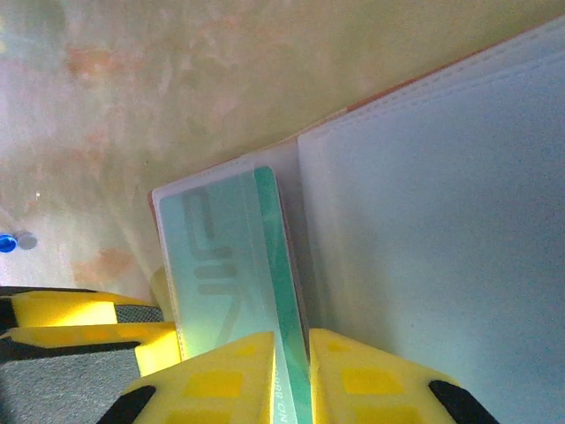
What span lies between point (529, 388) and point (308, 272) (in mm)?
56

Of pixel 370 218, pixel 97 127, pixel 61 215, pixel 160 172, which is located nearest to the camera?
pixel 370 218

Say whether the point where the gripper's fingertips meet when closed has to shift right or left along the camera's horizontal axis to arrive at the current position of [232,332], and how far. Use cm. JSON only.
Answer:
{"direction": "left", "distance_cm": 2.0}

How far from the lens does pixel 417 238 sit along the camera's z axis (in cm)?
7.9

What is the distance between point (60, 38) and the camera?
0.670 feet

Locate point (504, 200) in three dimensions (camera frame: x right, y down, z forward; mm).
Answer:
(43, -2, 67)

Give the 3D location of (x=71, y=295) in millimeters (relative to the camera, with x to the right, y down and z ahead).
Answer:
(-98, 38, 156)

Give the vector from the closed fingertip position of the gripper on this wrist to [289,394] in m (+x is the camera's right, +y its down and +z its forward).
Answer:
(0.000, 0.018, 0.009)

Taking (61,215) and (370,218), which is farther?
(61,215)

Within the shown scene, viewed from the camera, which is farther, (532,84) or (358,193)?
(358,193)

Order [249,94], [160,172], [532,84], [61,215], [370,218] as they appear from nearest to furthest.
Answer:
[532,84] < [370,218] < [249,94] < [160,172] < [61,215]

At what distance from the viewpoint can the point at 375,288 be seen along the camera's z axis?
3.41 inches

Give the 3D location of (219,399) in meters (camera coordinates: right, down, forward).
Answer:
(-0.012, 0.033, 0.060)

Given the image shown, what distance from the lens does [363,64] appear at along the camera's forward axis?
8.7cm

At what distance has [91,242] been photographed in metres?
0.206

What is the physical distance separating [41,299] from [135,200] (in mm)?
57

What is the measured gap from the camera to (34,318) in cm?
14.1

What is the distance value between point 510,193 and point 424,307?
0.031 meters

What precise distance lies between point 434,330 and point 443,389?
18 mm

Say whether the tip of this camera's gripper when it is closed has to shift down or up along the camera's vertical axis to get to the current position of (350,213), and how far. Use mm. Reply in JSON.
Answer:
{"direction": "up", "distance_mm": 36}

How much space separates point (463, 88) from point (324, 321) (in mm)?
68

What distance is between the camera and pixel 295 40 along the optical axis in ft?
0.326

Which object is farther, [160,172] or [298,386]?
[160,172]

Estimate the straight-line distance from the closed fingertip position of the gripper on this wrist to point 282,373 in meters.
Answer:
0.016

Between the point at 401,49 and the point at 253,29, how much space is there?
51 millimetres

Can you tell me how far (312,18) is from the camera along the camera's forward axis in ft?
0.312

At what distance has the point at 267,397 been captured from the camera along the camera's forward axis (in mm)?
71
